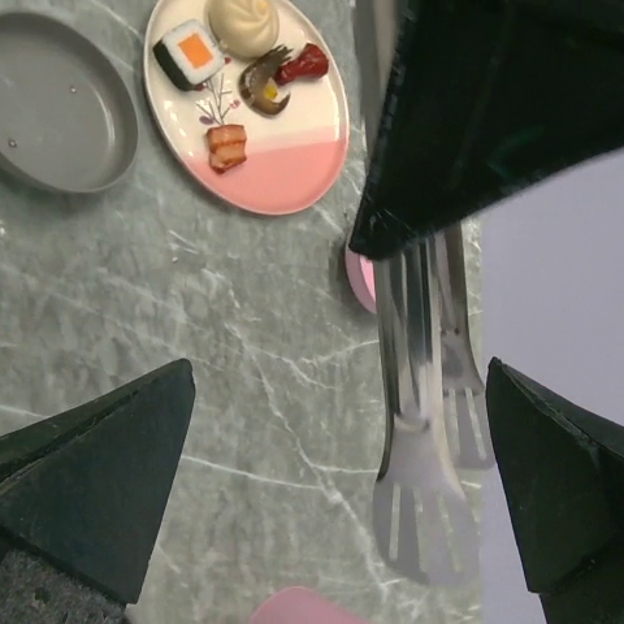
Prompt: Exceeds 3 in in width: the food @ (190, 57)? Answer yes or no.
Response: No

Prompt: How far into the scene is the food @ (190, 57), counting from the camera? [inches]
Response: The depth is 15.3 in.

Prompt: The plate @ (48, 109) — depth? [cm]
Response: It's roughly 33.9 cm from the lens.

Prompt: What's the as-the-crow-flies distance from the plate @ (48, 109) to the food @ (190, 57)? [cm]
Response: approx 11.0 cm

